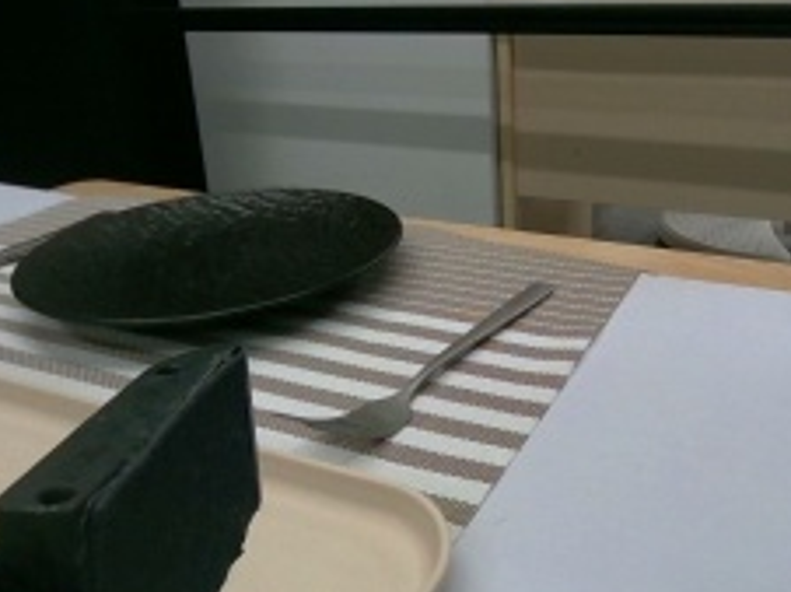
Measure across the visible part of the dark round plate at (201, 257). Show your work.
Physical size ≈ 20.0 cm
Edge pixels: (17, 296), (398, 220)
Apparent size = √((398 - 17)² + (296 - 220)²) = 389 px
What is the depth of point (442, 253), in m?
0.465
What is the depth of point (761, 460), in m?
0.272
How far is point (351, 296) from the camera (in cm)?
41.3
